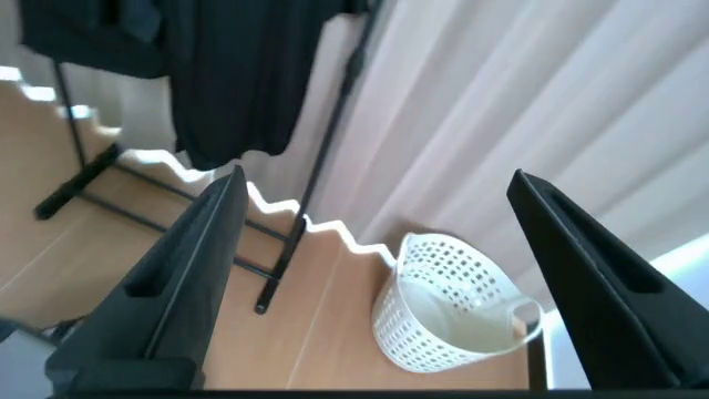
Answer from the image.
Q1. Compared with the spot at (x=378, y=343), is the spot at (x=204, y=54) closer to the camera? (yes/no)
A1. yes

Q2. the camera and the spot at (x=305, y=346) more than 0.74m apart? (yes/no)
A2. yes

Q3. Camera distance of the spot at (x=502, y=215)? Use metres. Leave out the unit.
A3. 1.149

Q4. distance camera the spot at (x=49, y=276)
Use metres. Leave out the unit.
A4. 1.017

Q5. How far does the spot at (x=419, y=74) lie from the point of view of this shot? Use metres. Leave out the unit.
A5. 0.889

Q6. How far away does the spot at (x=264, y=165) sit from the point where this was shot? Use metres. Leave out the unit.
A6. 1.276

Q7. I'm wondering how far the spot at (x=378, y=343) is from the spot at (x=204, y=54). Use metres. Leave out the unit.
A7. 1.006

